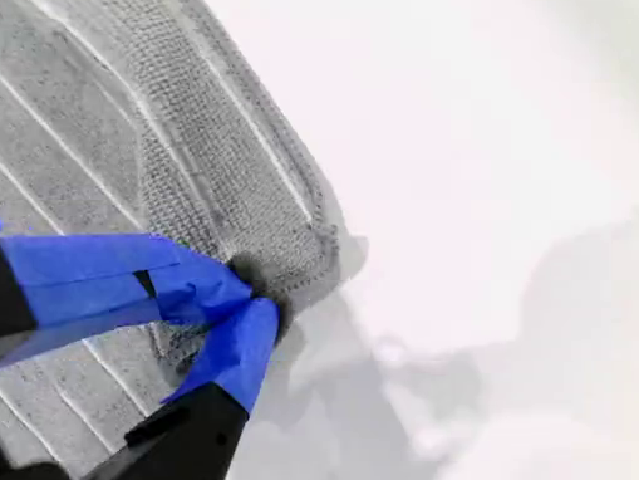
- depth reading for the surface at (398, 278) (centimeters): 15.5
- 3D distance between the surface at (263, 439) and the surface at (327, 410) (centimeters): 2.7
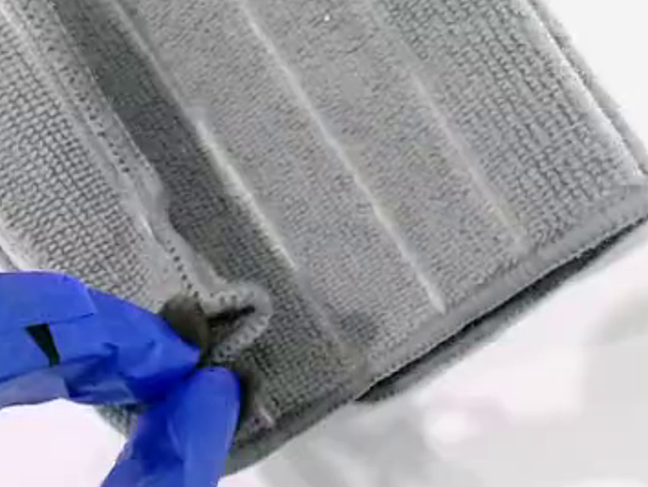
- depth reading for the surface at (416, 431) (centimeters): 20.0
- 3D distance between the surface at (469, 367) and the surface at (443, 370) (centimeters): 0.6
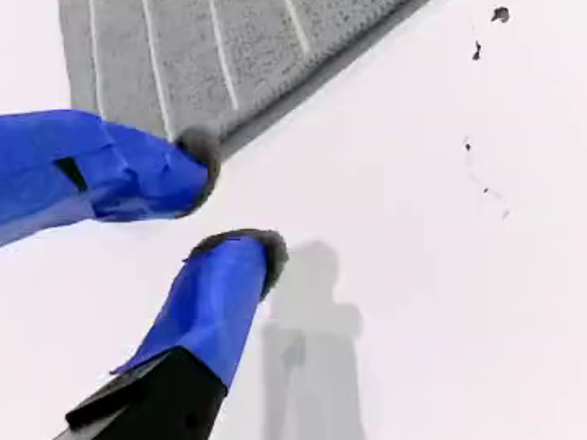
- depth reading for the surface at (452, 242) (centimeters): 13.1
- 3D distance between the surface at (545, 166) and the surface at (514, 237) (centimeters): 1.3
